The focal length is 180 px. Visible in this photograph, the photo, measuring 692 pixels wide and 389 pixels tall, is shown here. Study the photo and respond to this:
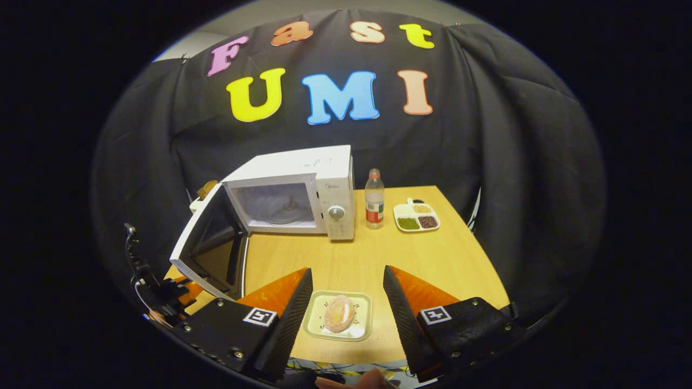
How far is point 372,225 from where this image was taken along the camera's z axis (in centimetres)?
57.0

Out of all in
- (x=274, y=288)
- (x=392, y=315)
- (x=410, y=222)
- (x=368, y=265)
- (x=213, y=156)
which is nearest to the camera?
(x=274, y=288)

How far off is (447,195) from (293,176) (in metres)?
0.80

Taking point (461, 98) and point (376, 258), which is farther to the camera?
point (461, 98)

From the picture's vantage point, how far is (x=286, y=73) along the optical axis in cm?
55.3

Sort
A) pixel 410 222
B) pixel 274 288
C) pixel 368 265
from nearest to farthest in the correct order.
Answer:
pixel 274 288
pixel 368 265
pixel 410 222

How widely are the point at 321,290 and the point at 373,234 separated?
267 millimetres

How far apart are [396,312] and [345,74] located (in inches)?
33.78

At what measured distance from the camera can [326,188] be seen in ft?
1.40

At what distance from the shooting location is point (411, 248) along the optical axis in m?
0.47

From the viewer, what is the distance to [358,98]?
24.87 inches

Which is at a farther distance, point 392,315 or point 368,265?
point 368,265

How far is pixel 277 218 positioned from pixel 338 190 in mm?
307

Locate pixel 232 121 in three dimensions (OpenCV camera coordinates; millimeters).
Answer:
(-583, -442, 650)

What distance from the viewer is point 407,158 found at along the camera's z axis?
754mm

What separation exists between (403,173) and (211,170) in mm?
1049

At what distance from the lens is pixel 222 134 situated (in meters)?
0.67

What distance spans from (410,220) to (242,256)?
581mm

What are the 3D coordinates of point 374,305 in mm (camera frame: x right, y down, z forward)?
(63, 283, 328)

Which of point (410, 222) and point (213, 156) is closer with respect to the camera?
point (410, 222)

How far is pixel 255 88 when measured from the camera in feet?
1.89

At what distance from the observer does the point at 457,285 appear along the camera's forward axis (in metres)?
0.32

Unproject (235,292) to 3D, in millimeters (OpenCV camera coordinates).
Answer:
(-288, 275, 315)
